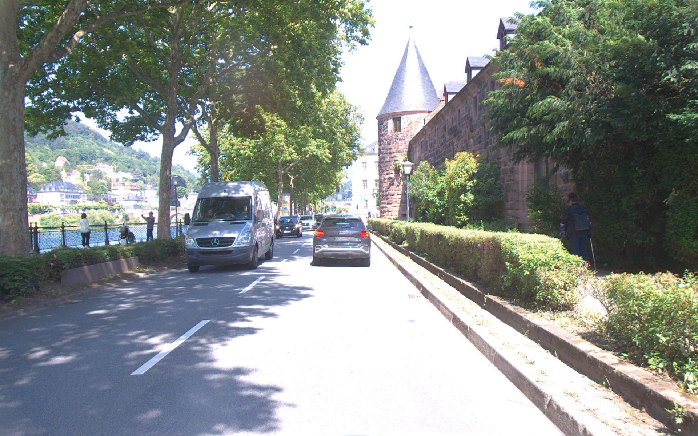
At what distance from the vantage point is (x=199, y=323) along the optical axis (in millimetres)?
8340

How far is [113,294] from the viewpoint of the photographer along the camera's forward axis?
41.2 ft

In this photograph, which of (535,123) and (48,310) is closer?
(48,310)

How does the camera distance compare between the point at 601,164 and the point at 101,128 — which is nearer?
the point at 601,164

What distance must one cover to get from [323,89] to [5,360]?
27.3 metres

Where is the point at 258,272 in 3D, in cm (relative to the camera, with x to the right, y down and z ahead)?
(-259, 149, 1579)

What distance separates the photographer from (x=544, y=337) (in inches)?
251

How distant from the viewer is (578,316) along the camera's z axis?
6.82 metres

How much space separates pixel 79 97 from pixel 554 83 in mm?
22753

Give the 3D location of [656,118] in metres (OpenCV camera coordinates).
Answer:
(5.50, -1.67, 10.72)

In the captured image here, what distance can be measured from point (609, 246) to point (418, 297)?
5.65 meters

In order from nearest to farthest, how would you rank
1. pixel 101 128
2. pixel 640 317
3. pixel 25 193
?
pixel 640 317, pixel 25 193, pixel 101 128

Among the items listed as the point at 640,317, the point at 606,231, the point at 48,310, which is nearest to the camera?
the point at 640,317

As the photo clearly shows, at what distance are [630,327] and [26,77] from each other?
50.2ft

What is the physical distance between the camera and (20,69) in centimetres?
1505

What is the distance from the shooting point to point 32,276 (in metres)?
11.2

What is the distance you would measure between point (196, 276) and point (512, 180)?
17302 mm

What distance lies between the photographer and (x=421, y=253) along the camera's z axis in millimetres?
17213

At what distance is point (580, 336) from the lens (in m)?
5.72

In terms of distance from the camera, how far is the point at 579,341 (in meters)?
5.54

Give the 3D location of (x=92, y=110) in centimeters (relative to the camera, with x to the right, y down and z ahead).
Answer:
(-1357, -514, 3043)

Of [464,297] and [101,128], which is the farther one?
[101,128]

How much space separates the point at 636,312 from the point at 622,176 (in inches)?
340
